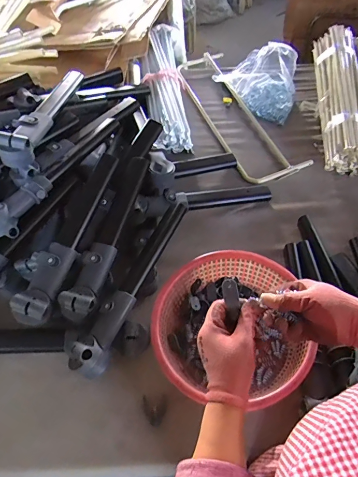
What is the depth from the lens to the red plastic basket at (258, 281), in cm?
68.6
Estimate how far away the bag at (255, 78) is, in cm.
115.2
